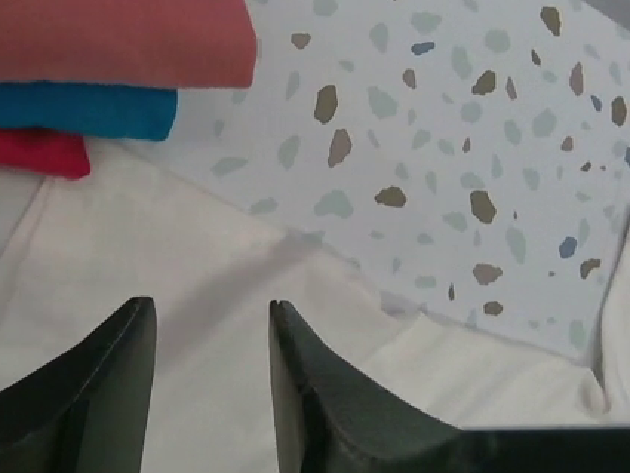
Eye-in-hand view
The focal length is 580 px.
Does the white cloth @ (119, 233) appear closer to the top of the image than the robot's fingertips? Yes.
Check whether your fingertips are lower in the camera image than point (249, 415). No.
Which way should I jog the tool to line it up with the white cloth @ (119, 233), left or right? From what I can see, left.
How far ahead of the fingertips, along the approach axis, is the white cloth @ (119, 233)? 0.083 m or so.
